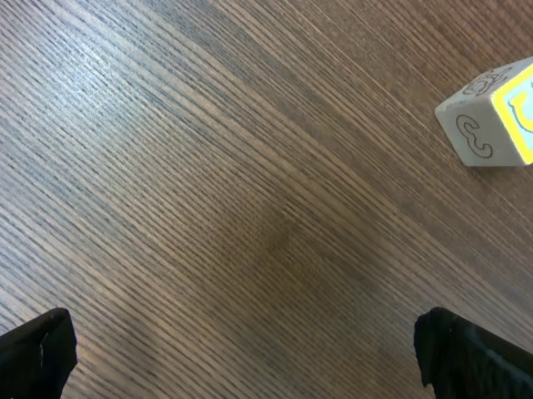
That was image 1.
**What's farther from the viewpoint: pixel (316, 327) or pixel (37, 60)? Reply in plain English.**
Looks like pixel (316, 327).

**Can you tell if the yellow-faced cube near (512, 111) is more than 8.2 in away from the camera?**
Nope.

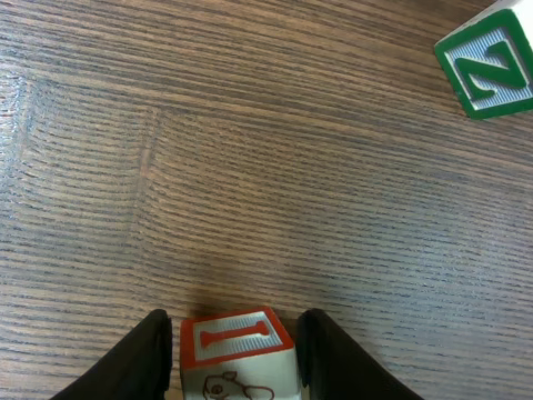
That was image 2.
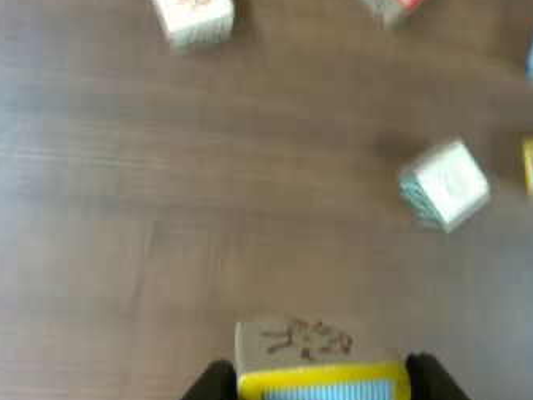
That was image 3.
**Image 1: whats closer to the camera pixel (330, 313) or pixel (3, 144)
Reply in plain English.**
Pixel (3, 144).

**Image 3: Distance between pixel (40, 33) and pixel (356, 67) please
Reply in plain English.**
About 6.1 in apart.

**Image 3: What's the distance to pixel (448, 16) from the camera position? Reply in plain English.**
It's 10.8 in away.

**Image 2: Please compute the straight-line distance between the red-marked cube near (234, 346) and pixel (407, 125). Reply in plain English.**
Estimated: 3.6 in.

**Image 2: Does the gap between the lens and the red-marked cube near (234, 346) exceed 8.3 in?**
Nope.

